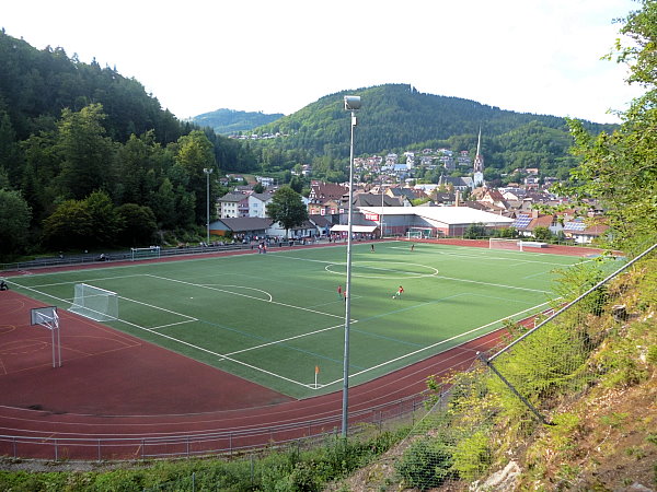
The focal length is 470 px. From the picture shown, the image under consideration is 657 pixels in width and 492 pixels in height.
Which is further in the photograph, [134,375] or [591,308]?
[134,375]

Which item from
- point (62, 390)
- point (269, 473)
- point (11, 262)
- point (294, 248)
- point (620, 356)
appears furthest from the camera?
point (294, 248)

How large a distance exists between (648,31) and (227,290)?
3470cm

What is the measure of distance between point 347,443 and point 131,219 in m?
57.9

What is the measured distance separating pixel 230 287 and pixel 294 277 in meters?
7.63

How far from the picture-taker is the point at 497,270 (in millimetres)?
55031

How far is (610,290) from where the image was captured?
10273 millimetres

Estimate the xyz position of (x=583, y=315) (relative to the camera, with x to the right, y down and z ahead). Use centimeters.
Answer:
(522, 143, 966)

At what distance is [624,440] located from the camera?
6461mm

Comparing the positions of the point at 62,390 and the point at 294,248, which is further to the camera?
the point at 294,248

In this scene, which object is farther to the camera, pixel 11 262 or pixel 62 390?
pixel 11 262

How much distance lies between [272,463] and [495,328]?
22.3m

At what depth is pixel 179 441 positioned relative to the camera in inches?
634

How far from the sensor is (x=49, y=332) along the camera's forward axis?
28.4 meters

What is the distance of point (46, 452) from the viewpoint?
610 inches

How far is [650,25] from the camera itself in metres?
11.5

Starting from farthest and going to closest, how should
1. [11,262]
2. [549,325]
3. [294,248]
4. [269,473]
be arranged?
[294,248] → [11,262] → [269,473] → [549,325]

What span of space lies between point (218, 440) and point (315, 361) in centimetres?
870

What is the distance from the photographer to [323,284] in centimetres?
4394

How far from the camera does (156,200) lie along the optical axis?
241 feet

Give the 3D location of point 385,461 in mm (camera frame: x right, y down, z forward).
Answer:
(1288, 4845, 10547)

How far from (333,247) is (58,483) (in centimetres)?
6286

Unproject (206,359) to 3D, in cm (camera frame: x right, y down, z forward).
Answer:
(-635, 589, 2448)
